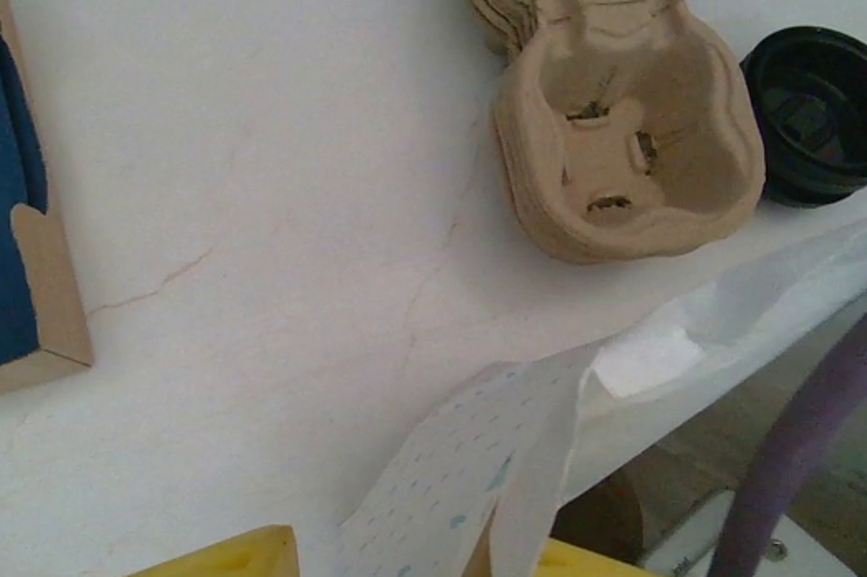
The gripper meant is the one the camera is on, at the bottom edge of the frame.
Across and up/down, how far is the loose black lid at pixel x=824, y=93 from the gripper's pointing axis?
Move 23.6 centimetres to the right and 3.0 centimetres up.
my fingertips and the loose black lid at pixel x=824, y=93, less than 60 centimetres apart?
yes
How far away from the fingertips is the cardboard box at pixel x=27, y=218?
Close to 23.2 centimetres.
